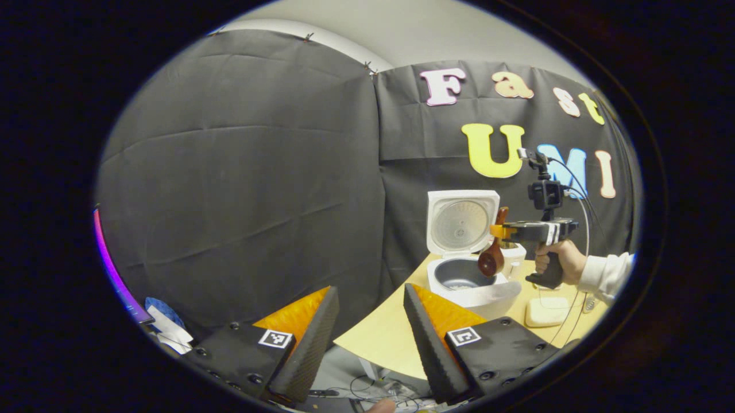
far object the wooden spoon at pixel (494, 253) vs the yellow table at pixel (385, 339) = the yellow table
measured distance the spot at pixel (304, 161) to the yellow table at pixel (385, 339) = 79.6 centimeters
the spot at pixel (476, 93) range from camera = 73.3 centimeters
